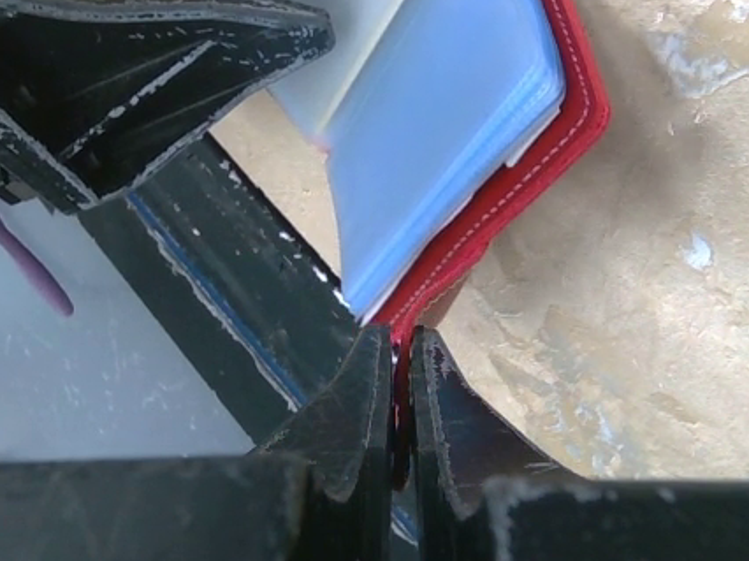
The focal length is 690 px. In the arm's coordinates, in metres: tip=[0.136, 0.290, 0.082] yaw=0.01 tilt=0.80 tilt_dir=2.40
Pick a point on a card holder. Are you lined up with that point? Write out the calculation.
Card holder: pixel (563, 134)
Spot straight below the gripper: (554, 249)
Gap right in the picture ≈ 0.021 m
Gap up in the picture ≈ 0.043 m
Picture right, in the arm's axes = (cos(yaw), sin(yaw)) = (cos(0.01), sin(0.01)) = (1.000, 0.010)
Picture up, in the arm's axes = (-sin(yaw), cos(yaw)) = (-0.010, 1.000)
Move = gap right × picture right + gap up × picture up = 0.021 × (1.000, 0.010) + 0.043 × (-0.010, 1.000) = (0.021, 0.043) m
New position = tip + move = (0.136, 0.290) + (0.021, 0.043) = (0.157, 0.333) m
Length of the move = √(0.021² + 0.043²) = 0.048 m
Lined up (within 0.02 m)? 0.048 ≥ 0.02, so no
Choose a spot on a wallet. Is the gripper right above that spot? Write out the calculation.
Wallet: pixel (458, 97)
Spot straight below the gripper: (554, 249)
Gap right in the picture ≈ -0.013 m
Gap up in the picture ≈ 0.046 m
Picture right, in the arm's axes = (cos(yaw), sin(yaw)) = (cos(0.01), sin(0.01)) = (1.000, 0.010)
Picture up, in the arm's axes = (-sin(yaw), cos(yaw)) = (-0.010, 1.000)
Move = gap right × picture right + gap up × picture up = -0.013 × (1.000, 0.010) + 0.046 × (-0.010, 1.000) = (-0.013, 0.046) m
New position = tip + move = (0.136, 0.290) + (-0.013, 0.046) = (0.123, 0.336) m
Length of the move = √((-0.013)² + 0.046²) = 0.048 m
Lined up (within 0.02 m)? 0.048 ≥ 0.02, so no
